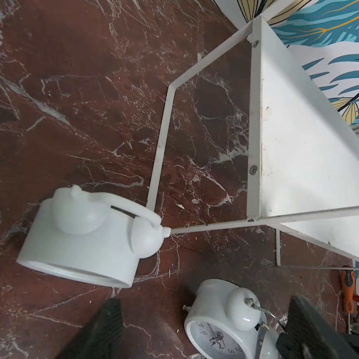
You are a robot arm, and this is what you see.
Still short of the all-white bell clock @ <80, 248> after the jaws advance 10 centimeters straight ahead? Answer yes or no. no
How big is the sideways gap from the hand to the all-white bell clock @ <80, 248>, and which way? For the all-white bell clock @ <80, 248>: 8.2 centimeters left.
